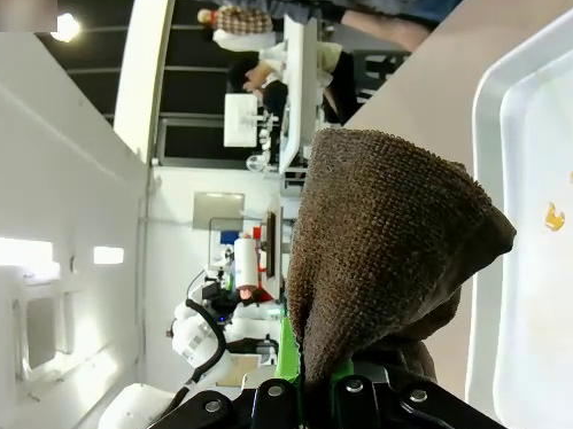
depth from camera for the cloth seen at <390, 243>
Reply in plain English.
The cloth seen at <390, 243> sits about 0.4 ft away.
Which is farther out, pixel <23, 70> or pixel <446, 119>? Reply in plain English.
Probably pixel <23, 70>.
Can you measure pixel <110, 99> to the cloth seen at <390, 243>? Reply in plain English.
Straight line: 19.4 ft.
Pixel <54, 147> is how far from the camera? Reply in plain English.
About 9.5 ft from the camera.
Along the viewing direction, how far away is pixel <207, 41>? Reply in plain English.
Roughly 19.3 ft from the viewpoint.
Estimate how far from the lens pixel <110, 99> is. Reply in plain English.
Looks like 17.3 ft.
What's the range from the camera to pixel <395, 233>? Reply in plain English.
I'd say 0.4 ft.
